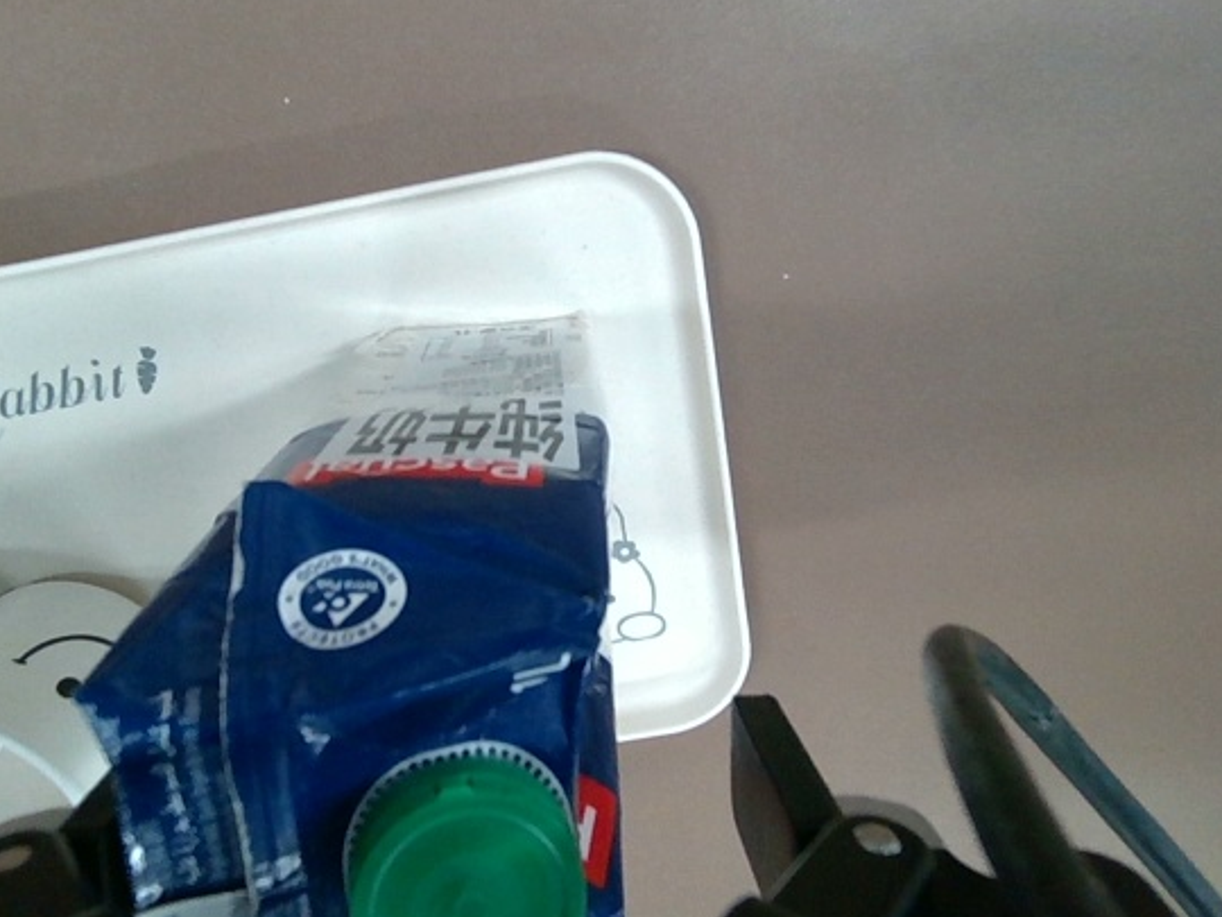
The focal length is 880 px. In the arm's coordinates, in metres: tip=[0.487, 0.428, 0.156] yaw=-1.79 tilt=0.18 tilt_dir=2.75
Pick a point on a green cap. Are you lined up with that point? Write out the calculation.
Green cap: at (467, 847)
Where the gripper would land: (508, 432)
Gap right in the image: about 0.006 m (as if seen from straight overhead; perspective puts the point's pixel left of the landing spot)
Gap up in the image: about 0.029 m (as if seen from straight overhead; perspective puts the point's pixel below the landing spot)
Image right, in the arm's axes = (cos(yaw), sin(yaw)) = (cos(-1.79), sin(-1.79)) = (-0.217, -0.976)
Image up, in the arm's axes = (-sin(yaw), cos(yaw)) = (0.976, -0.217)
Move = gap right * image right + gap up * image up = 0.006 * (-0.217, -0.976) + 0.029 * (0.976, -0.217) = (0.027, -0.012) m
New position = tip + move = (0.487, 0.428) + (0.027, -0.012) = (0.514, 0.416) m
Distance to move = sqrt(0.027^2 + (-0.012)^2) = 0.030 m
Lined up (within 0.02 m)? 0.030 >= 0.02, so no
